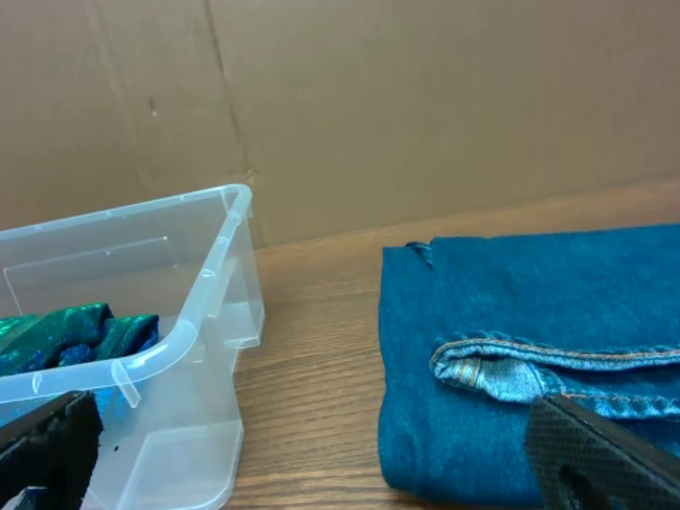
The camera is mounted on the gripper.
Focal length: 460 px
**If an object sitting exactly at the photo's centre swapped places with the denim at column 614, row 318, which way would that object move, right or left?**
right

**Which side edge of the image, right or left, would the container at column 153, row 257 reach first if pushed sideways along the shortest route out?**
left

